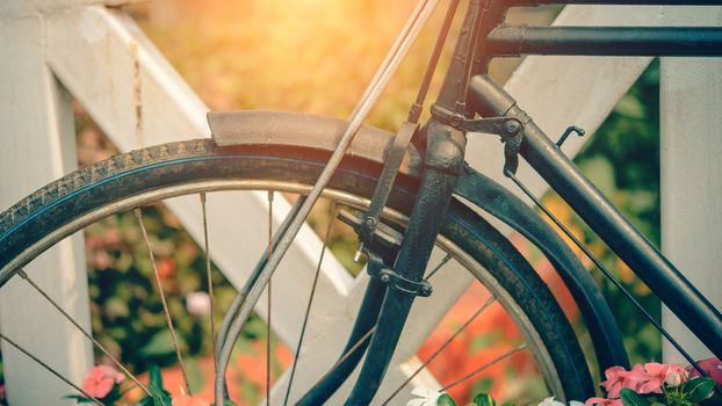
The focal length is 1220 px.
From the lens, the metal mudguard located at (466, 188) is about 110 cm away.
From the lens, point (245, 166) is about 110 cm away.
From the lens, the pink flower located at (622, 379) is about 116 cm away.
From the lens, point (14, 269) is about 110 cm away.
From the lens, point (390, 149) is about 108 cm away.
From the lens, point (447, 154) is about 106 cm away.
